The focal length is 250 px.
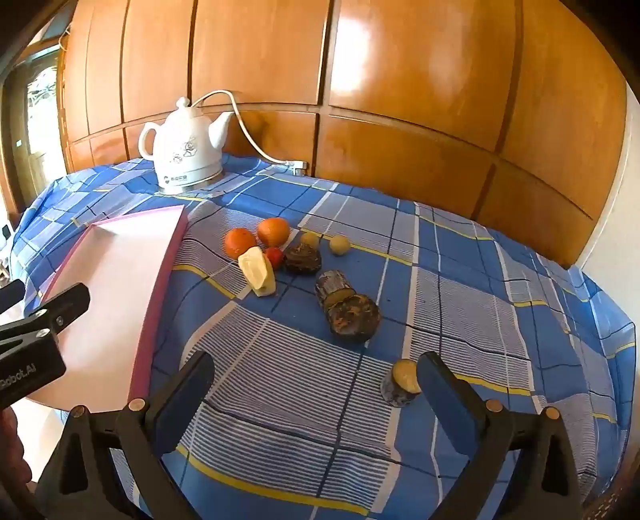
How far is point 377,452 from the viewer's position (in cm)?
12.8

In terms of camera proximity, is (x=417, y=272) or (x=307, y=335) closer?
(x=307, y=335)

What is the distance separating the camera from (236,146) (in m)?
0.543

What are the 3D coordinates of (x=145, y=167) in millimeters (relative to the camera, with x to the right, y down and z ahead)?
(-521, -345, 567)

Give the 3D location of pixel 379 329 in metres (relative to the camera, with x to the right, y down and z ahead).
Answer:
(0.065, 0.049, 0.236)

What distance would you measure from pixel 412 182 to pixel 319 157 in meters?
0.214

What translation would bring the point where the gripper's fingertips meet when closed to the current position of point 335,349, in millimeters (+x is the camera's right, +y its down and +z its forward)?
(17, 26, 84)

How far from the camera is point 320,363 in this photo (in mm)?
201

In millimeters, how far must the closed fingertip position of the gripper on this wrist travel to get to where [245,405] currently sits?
76

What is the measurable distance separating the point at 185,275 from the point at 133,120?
815 millimetres

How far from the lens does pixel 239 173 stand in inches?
19.90

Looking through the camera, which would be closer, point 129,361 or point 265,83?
point 129,361

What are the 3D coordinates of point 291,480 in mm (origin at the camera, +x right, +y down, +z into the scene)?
(-15, 127, 116)

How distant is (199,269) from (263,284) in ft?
0.258

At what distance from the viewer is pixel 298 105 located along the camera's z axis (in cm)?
44.2

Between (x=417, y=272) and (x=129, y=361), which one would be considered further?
(x=417, y=272)

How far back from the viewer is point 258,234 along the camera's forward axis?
29.8 cm

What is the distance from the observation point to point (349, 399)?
178mm

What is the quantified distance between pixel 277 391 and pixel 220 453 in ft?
0.224

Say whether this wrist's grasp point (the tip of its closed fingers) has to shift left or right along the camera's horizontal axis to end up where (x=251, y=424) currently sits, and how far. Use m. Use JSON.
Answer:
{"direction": "left", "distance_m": 0.043}

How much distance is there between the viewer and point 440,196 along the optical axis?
468mm

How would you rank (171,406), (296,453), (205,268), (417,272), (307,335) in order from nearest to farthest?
(171,406) → (296,453) → (307,335) → (205,268) → (417,272)

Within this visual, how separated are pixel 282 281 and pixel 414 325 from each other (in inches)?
5.93

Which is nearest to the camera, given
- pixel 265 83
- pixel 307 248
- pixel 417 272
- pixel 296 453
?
pixel 296 453

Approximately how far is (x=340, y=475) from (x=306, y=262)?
0.212 m

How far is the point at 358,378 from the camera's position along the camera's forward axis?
194mm

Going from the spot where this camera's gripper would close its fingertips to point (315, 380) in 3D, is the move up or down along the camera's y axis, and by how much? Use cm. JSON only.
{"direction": "down", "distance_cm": 4.5}
